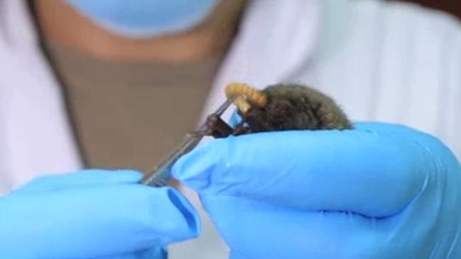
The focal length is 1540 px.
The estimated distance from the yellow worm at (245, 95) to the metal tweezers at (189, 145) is 2.2 cm.
